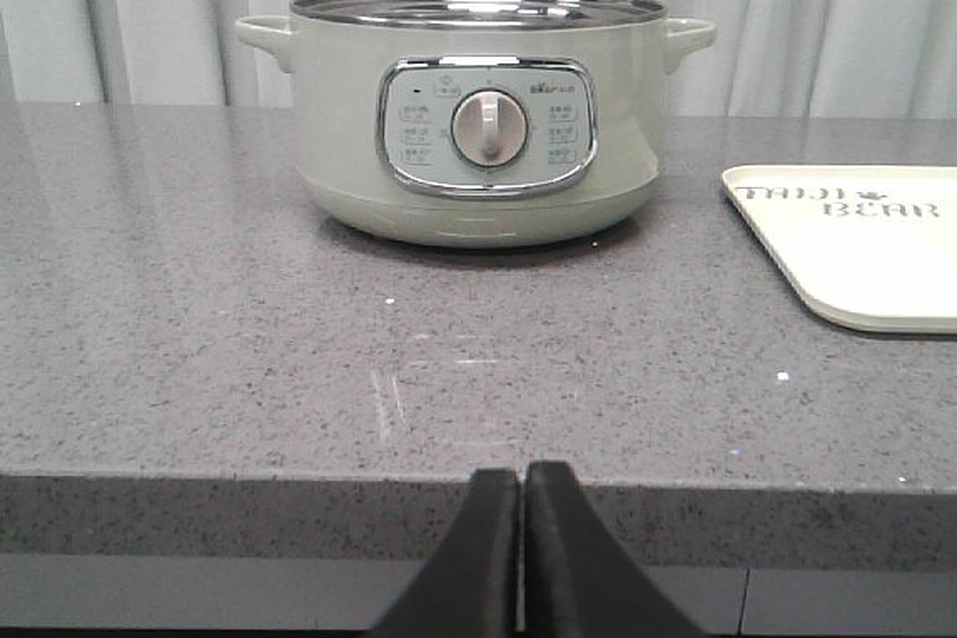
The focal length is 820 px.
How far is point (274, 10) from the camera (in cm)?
84.3
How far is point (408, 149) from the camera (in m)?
0.446
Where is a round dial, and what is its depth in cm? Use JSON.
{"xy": [488, 117], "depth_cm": 42.9}
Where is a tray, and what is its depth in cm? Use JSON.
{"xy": [886, 248], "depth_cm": 51.0}
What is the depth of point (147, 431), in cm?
32.9
